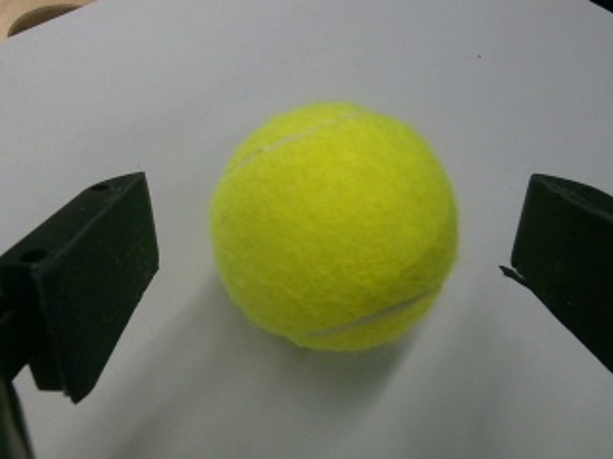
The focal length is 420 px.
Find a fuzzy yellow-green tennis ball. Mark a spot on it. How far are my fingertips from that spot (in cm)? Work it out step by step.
Where the fingertips would meet: pixel (326, 211), depth ~ 10.8 cm
Fuzzy yellow-green tennis ball: pixel (334, 215), depth ~ 8.5 cm
Forward = object depth - fingertip depth = 8.5 - 10.8 = -2.3 cm
Right of the fingertips ~ 0.1 cm
Down from the fingertips ~ 0.2 cm
Straight-line distance = sqrt(forward**2 + right**2 + down**2) = sqrt((-2.3)**2 + 0.1**2 + 0.2**2) = 2.3 cm
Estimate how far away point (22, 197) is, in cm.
14.3
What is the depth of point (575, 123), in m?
0.206
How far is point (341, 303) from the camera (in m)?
0.089
